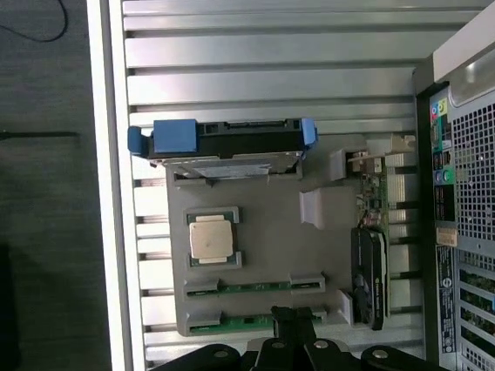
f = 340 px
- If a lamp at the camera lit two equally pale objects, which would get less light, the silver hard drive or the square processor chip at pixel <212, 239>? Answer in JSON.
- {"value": "the square processor chip"}
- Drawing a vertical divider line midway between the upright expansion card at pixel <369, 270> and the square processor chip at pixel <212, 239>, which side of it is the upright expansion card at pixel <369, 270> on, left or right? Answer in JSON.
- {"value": "right"}
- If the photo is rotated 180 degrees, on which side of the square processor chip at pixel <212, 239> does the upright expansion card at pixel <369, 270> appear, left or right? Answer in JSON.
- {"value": "left"}
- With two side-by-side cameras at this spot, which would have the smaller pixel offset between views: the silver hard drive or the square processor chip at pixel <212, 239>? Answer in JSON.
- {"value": "the square processor chip"}
